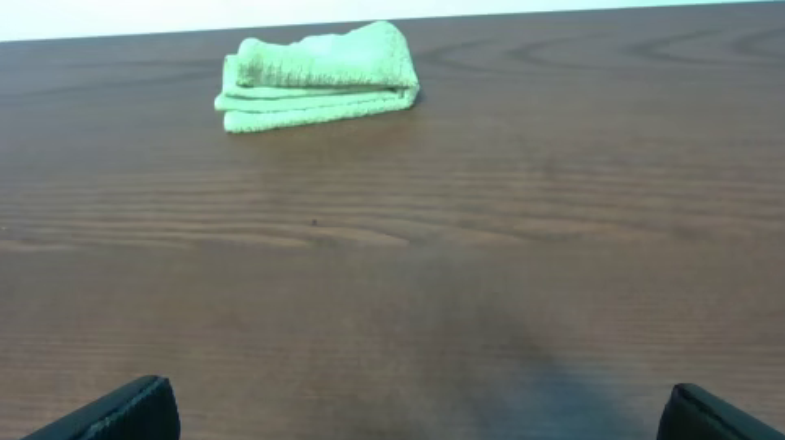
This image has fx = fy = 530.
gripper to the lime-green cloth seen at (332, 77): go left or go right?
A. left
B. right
A. left
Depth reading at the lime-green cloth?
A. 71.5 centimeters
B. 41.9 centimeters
B. 41.9 centimeters
